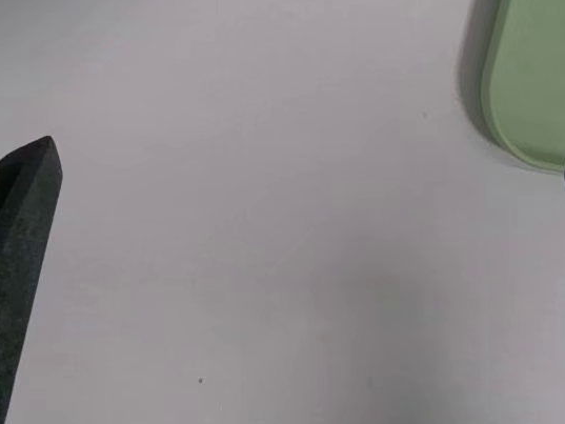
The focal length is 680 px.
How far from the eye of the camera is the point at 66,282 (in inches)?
10.78

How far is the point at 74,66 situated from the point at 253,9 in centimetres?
7.3

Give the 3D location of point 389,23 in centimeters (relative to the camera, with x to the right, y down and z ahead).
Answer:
(4.4, -7.8, 27.7)

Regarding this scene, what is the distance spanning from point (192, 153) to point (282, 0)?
7.1 centimetres

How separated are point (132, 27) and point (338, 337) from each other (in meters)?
0.158

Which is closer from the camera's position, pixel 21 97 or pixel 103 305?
pixel 21 97

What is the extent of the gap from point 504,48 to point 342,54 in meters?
0.070

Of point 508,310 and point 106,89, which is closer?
point 106,89

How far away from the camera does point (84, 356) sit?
0.926ft

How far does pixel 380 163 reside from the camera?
0.290 m

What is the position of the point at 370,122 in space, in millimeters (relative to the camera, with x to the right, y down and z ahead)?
(37, -38, 285)

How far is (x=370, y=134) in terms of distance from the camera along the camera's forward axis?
0.286 metres

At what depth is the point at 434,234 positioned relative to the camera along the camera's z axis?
303mm

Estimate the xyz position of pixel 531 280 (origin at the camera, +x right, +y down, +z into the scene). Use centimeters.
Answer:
(11.5, 3.1, 31.9)

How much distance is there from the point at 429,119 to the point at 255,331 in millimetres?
118

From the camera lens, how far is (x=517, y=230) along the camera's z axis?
1.021ft

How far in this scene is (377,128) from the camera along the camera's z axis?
0.286 meters

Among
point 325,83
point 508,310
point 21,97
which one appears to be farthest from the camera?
point 508,310

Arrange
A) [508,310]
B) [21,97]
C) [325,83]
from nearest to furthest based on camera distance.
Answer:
[21,97] < [325,83] < [508,310]

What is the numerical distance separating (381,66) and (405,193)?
55 millimetres

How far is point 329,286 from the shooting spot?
0.980 ft

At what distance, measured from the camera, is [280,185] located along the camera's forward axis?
283mm
